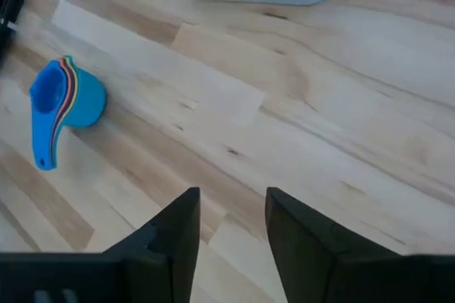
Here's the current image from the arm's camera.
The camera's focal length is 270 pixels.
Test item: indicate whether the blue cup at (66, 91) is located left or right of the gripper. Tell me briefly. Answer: Looks like left.
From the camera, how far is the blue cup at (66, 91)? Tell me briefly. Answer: About 337mm.
